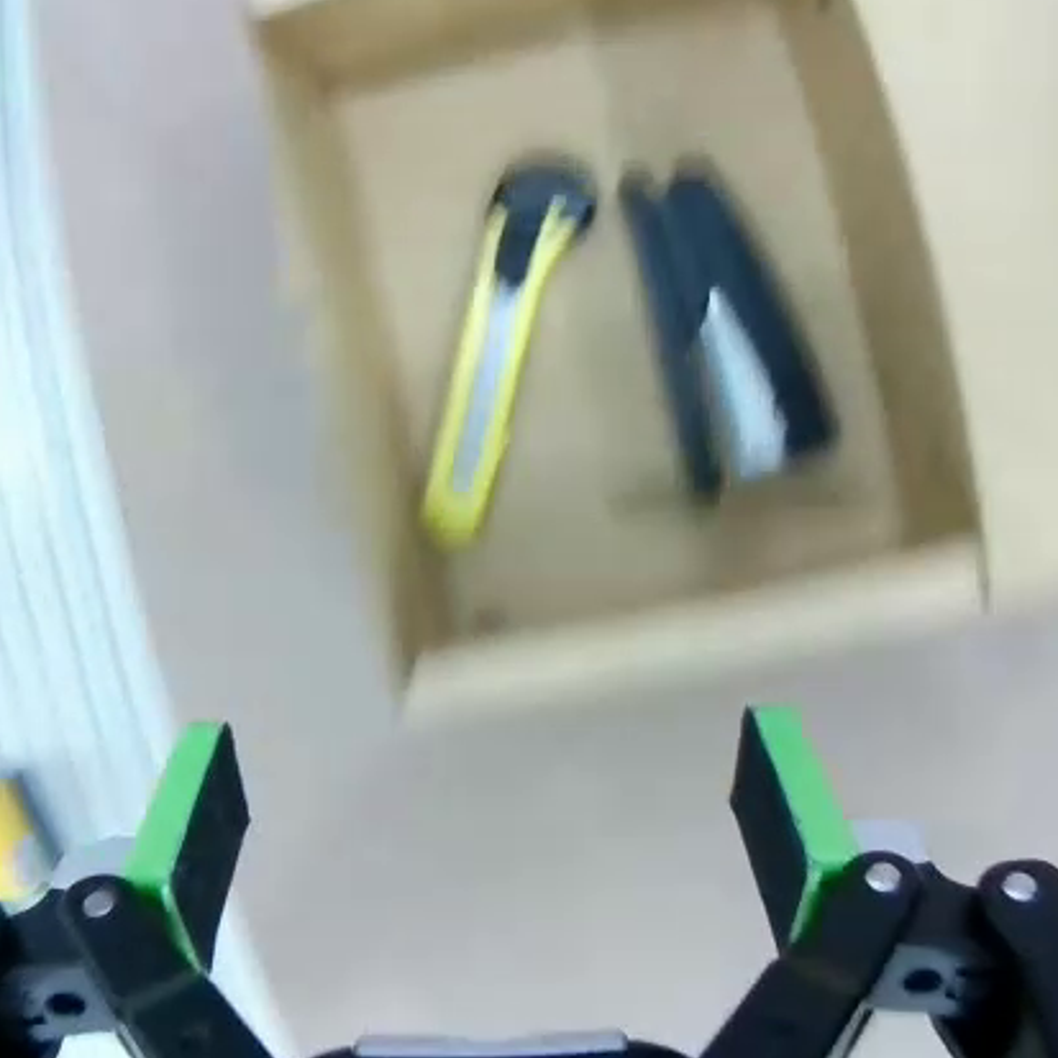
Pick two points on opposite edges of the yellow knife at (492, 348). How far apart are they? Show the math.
Physical span ≈ 14.5 cm
Edges: (428, 530), (559, 161)
Span in pixels = √((559 - 428)² + (530 - 161)²) = 392 px
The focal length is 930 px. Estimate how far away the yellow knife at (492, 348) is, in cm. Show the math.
Depth = focal length · physical span / span in pixels = 930 · 14.5 / 392 = 34.4 cm
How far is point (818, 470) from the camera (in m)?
0.331
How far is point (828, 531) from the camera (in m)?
0.332
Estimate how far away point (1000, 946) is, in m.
0.081
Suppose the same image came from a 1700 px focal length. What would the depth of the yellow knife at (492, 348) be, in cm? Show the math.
Depth = focal length · physical span / span in pixels = 1700 · 14.5 / 392 = 62.9 cm
